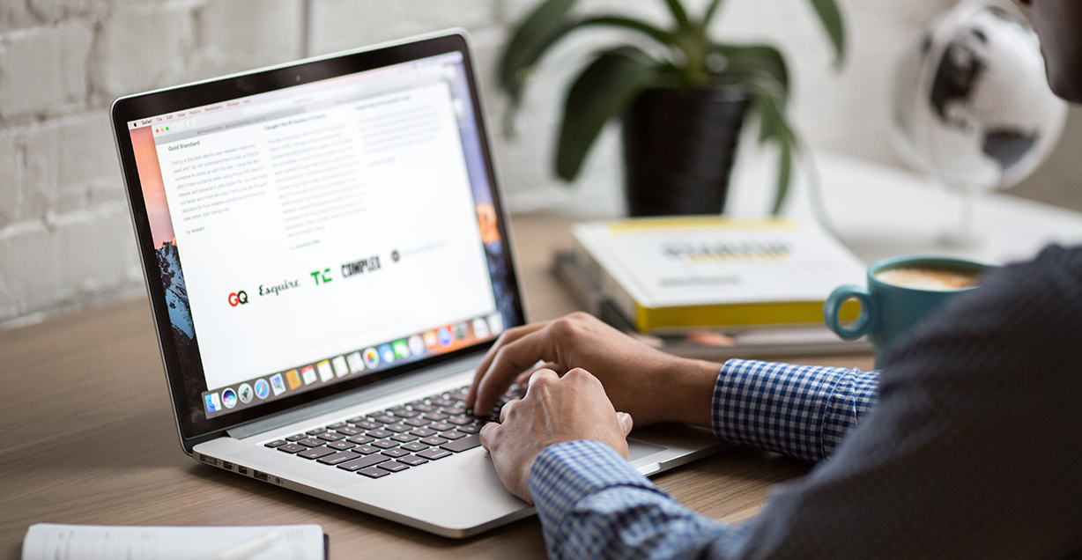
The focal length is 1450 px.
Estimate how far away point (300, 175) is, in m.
1.027
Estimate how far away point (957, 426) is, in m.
0.762
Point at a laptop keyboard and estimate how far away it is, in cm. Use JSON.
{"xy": [394, 436], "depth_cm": 98.7}
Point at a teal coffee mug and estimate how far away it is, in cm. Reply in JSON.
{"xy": [900, 298], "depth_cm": 103.7}
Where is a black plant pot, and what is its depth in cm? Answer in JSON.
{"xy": [681, 150], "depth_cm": 140.4}
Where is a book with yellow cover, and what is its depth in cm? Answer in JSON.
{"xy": [716, 270], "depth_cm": 121.0}
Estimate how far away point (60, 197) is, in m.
1.222
